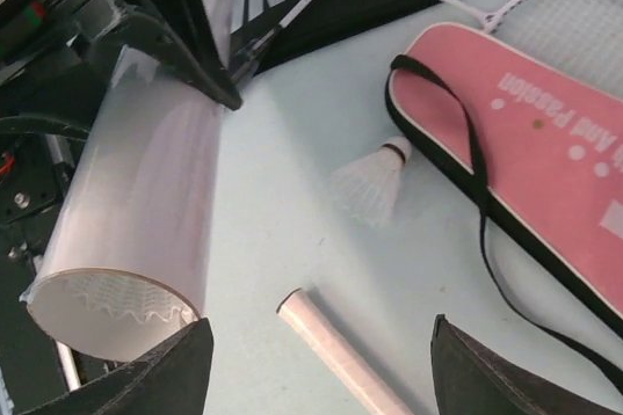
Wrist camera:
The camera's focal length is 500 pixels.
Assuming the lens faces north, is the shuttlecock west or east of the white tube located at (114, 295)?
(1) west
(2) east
(2)
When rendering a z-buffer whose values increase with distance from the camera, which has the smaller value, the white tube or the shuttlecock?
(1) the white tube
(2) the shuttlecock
(1)
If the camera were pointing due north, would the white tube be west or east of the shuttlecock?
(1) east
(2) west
(2)
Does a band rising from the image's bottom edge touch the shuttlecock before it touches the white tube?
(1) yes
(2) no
(2)
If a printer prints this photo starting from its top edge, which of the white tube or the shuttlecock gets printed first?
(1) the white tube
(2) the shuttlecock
(2)
